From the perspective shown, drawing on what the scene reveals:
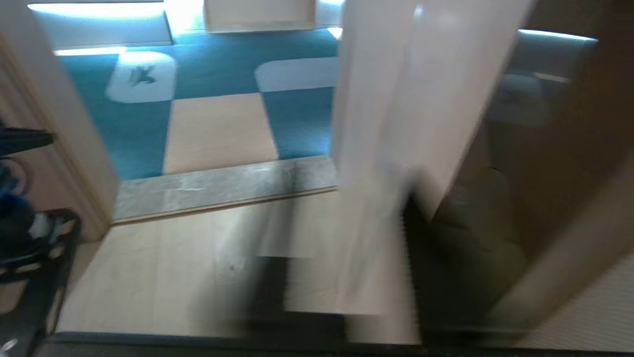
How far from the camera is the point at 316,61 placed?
7.799 feet

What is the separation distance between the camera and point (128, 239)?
1189 mm

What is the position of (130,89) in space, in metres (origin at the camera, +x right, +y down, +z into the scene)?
(-1.200, -0.581, 2.032)

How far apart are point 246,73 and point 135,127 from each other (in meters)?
0.836

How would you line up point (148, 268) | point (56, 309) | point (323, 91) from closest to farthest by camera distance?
point (56, 309), point (148, 268), point (323, 91)

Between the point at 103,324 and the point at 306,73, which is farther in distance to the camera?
the point at 306,73

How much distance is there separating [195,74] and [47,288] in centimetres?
196.7

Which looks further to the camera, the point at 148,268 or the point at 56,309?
the point at 148,268

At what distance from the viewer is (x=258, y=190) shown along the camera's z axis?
1.372m

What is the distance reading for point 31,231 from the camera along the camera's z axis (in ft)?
1.669

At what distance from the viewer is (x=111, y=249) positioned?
45.48 inches

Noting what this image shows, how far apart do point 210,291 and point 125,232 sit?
44.5cm

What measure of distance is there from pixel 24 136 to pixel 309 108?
5.082ft

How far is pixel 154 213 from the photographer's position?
1.268m

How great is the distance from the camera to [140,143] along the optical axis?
1.611m

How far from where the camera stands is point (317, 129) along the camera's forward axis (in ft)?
5.669

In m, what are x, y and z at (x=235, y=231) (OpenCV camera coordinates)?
(-0.316, 0.200, 1.224)

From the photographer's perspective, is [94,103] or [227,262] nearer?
[227,262]

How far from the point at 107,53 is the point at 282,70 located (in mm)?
1392

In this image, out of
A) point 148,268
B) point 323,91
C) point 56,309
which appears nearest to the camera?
point 56,309

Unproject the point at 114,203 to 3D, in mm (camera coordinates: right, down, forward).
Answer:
(-819, 94, 1279)

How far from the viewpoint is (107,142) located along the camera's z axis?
1612mm

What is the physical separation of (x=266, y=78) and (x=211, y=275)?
4.878 feet
